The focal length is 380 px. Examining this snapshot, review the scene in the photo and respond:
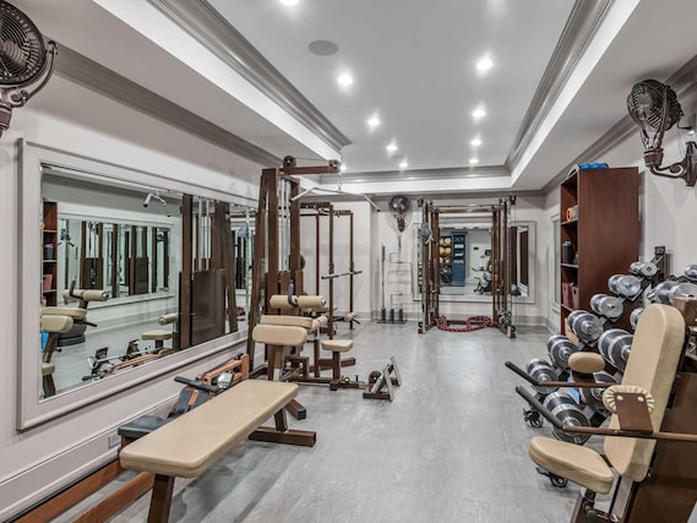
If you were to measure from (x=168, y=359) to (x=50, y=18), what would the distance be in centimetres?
252

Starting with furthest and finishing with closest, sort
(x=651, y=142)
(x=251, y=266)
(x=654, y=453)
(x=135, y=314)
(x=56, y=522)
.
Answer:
(x=251, y=266) > (x=135, y=314) > (x=651, y=142) > (x=56, y=522) > (x=654, y=453)

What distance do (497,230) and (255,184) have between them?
471 centimetres

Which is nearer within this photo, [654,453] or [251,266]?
[654,453]

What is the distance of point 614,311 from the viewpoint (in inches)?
112

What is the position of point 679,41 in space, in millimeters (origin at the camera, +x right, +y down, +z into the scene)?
(2002, -1334, 2211)

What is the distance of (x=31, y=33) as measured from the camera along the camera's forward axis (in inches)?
77.3

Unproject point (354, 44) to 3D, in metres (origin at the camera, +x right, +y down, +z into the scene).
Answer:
(0.05, -1.75, 3.06)

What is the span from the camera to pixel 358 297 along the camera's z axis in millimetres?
8271

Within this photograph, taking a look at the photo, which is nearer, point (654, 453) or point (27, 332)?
point (654, 453)

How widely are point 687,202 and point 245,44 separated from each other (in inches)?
140

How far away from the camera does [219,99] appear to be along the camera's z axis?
323cm

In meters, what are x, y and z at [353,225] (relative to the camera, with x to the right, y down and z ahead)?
(0.12, -0.77, 8.17)

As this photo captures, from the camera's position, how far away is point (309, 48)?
123 inches

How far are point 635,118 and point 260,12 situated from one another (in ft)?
9.14

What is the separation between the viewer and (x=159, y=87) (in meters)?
3.00

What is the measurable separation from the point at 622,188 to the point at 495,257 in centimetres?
396

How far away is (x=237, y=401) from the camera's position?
8.11 feet

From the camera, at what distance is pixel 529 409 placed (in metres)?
3.35

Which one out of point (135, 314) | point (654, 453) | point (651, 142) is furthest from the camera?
point (135, 314)

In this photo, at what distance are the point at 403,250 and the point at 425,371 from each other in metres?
3.87

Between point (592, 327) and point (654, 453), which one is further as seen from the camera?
point (592, 327)

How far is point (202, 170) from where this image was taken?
12.6 feet
